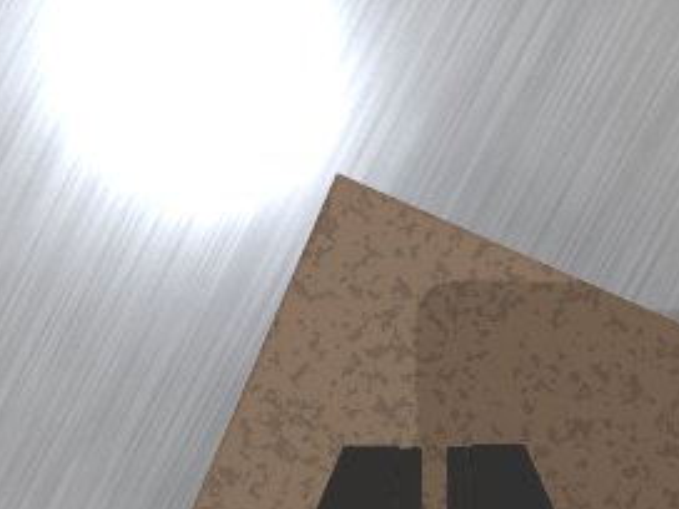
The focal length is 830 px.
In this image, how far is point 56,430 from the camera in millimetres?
171

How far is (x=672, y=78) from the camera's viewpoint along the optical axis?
0.160 metres

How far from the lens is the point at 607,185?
162mm

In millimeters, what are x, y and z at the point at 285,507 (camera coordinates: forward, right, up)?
(126, -8, -38)

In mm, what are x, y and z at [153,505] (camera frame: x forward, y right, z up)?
(170, -37, -50)

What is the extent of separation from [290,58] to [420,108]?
0.027 meters

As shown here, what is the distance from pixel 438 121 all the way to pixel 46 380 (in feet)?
0.304

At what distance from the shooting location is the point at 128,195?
0.550 feet

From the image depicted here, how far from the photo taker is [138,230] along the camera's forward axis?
168mm

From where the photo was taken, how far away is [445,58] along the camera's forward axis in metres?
0.163

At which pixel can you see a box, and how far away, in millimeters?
[493, 360], 123 millimeters

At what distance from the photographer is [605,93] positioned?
161mm

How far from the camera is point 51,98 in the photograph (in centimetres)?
16.8
